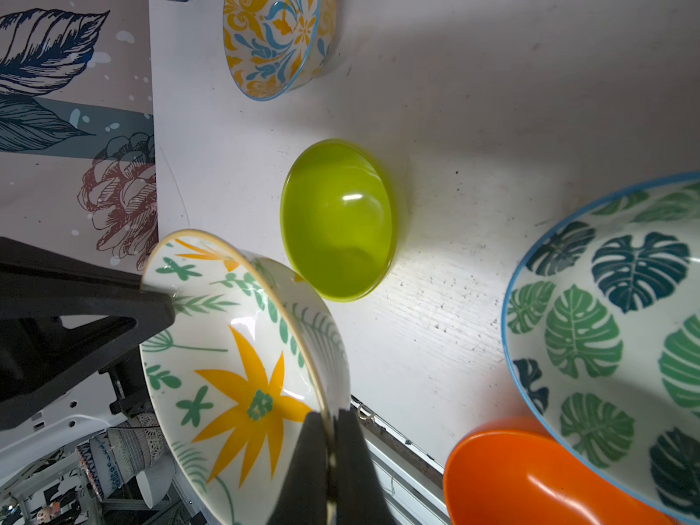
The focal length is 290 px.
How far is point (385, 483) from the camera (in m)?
0.29
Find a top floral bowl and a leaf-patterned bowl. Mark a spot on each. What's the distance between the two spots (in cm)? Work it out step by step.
Top floral bowl: pixel (278, 35), depth ≈ 28.0 cm
Leaf-patterned bowl: pixel (624, 323), depth ≈ 14.8 cm
Offset across the image ≈ 30.2 cm
Depth offset = 28.0 - 14.8 = 13.2 cm
Total distance = sqrt(offset across the image^2 + depth offset^2) = sqrt(30.2^2 + 13.2^2) = 33.0 cm
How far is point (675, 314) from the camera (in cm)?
13.7
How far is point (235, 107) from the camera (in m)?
0.36
